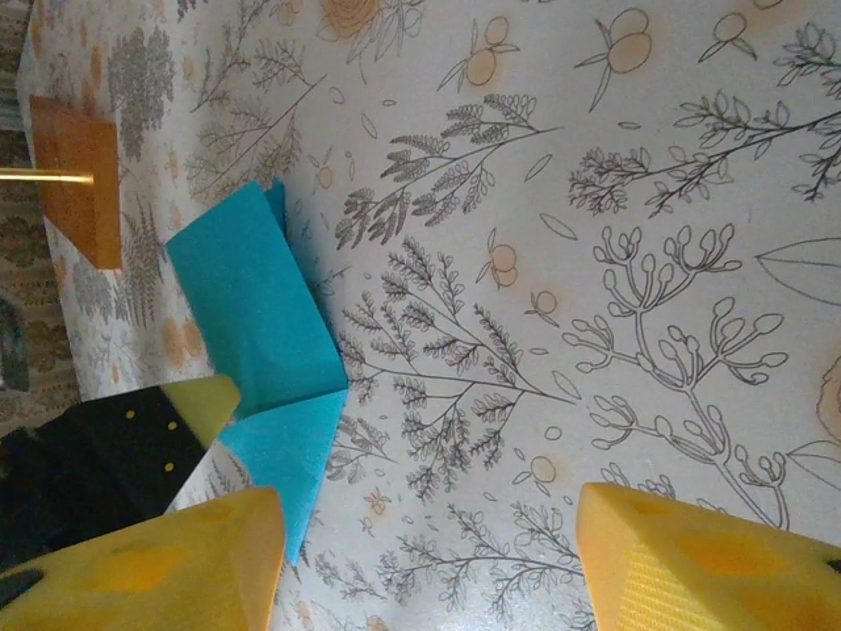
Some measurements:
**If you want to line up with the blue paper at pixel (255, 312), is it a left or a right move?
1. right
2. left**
2. left

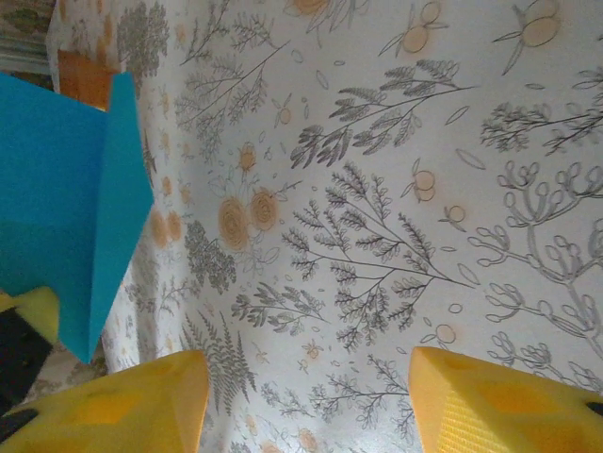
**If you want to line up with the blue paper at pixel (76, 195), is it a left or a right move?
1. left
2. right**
1. left

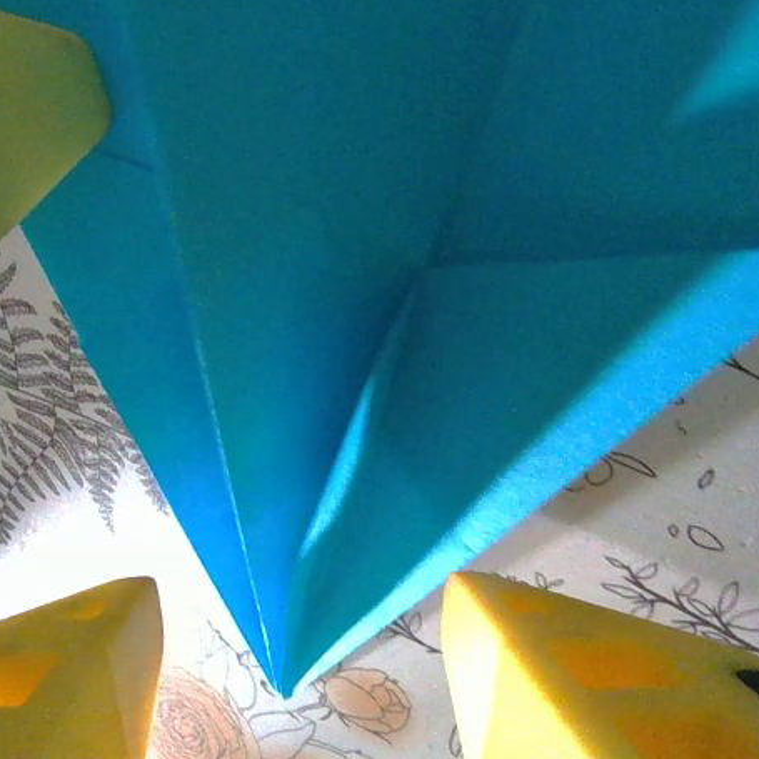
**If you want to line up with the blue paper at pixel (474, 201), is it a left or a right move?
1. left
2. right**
2. right

